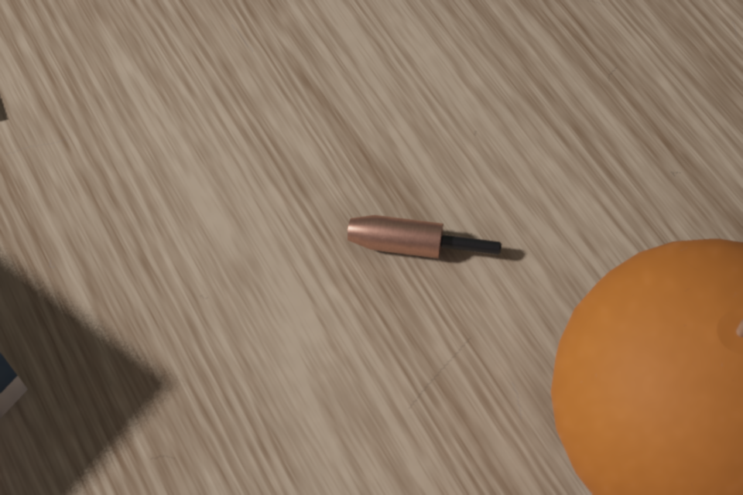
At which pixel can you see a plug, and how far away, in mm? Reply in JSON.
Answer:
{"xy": [412, 237], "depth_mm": 354}

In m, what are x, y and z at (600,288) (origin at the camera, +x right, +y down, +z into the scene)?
(0.056, 0.010, 0.297)

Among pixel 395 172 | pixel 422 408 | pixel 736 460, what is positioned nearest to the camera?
pixel 736 460

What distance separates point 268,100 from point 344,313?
0.268ft

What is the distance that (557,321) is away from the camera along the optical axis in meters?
0.351

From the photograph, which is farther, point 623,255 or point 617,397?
point 623,255

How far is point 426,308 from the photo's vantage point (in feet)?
1.161

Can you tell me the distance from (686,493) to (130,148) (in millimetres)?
206

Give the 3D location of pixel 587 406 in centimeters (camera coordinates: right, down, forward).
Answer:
(5.0, 3.7, 28.2)

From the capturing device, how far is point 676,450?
267 mm

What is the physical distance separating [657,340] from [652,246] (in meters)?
0.094

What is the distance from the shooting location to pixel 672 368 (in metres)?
0.269

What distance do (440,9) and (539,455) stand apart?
0.160 m

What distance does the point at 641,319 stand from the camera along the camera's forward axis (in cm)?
27.7

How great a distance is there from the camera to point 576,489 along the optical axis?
0.326 metres

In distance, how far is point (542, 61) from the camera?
0.396m

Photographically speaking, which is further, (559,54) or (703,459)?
(559,54)

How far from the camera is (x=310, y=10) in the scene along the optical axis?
1.346 ft
